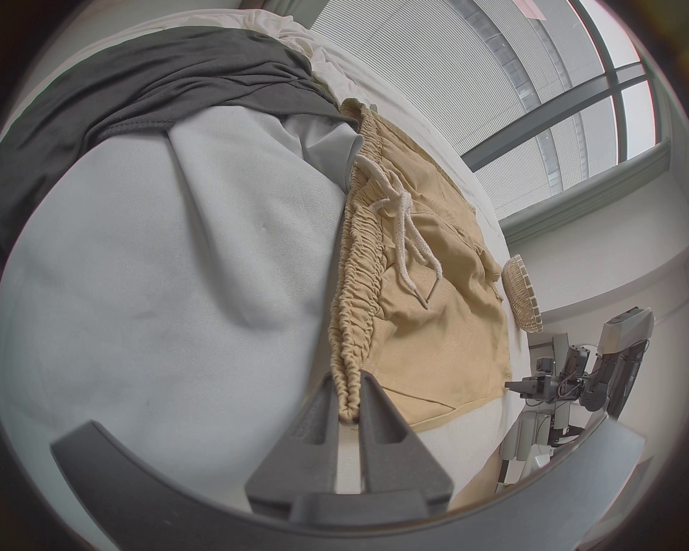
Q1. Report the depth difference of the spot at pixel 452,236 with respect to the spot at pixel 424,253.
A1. By about 1.3 inches.

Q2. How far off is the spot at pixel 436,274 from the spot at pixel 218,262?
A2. Around 6.6 inches.

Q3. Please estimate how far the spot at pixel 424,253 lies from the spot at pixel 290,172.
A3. Estimated: 4.7 inches.

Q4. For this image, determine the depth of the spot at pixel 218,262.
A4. 2.9 inches or so.

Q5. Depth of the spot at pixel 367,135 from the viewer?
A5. The depth is 6.1 inches.

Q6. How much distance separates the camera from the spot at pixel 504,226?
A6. I'd say 52.5 inches.

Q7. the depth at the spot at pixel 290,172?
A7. Looks like 4.1 inches.

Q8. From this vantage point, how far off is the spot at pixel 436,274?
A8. That's 6.4 inches.

